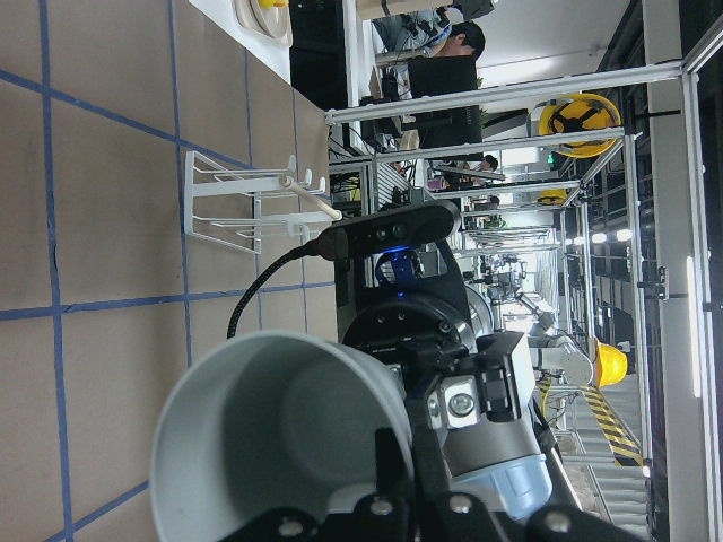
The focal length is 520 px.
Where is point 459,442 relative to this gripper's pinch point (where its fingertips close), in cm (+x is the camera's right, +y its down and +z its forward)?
(5.4, 6.1, 20.5)

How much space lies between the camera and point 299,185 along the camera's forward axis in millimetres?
859

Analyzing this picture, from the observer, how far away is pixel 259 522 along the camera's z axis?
0.347 ft

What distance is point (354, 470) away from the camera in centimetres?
22.5

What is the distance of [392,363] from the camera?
0.25 meters

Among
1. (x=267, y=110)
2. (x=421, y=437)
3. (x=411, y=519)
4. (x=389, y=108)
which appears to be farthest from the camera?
(x=389, y=108)

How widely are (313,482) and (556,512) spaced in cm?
13.6

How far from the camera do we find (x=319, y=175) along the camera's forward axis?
4.644 feet

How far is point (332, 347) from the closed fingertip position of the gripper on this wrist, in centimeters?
4.1

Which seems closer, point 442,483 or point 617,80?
point 442,483

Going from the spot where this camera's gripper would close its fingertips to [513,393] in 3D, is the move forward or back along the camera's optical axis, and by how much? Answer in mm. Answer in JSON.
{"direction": "forward", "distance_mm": 48}

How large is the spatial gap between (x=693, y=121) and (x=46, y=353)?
1.39m

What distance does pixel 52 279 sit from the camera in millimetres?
566

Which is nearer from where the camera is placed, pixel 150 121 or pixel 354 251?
pixel 354 251

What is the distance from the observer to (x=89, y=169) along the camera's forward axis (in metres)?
0.62

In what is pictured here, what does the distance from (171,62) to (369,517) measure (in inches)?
32.55

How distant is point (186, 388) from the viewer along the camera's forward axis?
165mm

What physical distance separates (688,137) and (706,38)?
23.6cm

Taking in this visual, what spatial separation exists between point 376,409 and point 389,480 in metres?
0.10

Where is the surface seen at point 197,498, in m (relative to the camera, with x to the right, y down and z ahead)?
(-0.055, 0.074, 0.172)

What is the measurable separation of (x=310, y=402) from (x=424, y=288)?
0.11 meters

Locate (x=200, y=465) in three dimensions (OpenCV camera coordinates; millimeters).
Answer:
(-56, 66, 178)

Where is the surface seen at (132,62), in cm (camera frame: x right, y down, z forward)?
(-31.2, -28.3, 70.4)

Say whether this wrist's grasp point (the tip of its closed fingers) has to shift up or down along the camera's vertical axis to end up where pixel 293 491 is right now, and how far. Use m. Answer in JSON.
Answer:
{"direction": "down", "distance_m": 0.031}

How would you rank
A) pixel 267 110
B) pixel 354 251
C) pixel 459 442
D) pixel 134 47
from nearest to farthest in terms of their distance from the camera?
1. pixel 354 251
2. pixel 459 442
3. pixel 134 47
4. pixel 267 110

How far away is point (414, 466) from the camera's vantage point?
0.14 metres
